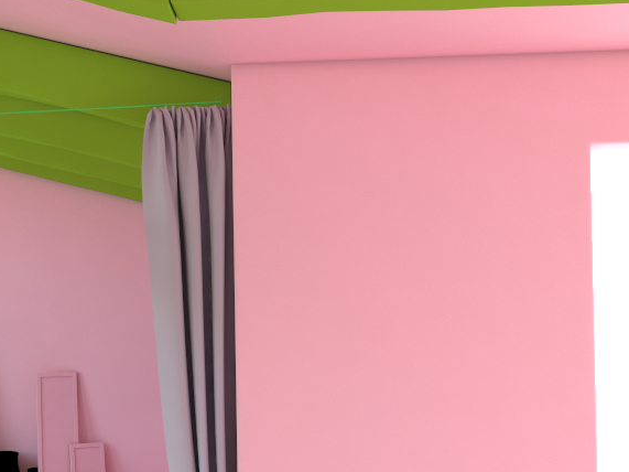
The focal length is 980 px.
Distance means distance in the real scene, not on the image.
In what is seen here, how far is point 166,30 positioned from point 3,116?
9.95 ft

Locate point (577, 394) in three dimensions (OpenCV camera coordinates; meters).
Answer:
(1.03, 0.62, 3.93)

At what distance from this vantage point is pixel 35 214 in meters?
9.98

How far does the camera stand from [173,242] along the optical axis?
158 inches

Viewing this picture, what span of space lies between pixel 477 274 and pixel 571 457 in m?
0.81

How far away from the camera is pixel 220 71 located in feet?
13.7

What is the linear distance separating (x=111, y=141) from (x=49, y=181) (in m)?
3.95

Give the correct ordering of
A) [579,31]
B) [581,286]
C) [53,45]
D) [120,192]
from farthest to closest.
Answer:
[120,192], [53,45], [581,286], [579,31]

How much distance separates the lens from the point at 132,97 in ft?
14.2

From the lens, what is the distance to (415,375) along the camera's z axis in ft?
12.9

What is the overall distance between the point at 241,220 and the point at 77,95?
1.01 meters

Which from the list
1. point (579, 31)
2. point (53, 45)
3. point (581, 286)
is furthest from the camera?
point (53, 45)

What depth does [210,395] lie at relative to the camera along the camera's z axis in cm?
411

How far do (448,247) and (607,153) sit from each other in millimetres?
818

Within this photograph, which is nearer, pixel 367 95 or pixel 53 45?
pixel 367 95

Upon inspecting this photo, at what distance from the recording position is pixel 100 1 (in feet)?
7.83

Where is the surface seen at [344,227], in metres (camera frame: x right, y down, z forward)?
(0.12, -0.03, 3.96)

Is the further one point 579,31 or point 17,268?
point 17,268

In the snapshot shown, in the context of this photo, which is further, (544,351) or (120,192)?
(120,192)

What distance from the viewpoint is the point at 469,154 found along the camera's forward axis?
13.1 ft

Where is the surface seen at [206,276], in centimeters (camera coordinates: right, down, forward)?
(-46, 17, 414)

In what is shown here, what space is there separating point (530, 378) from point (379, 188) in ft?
3.15

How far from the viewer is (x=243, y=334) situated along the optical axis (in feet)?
12.9
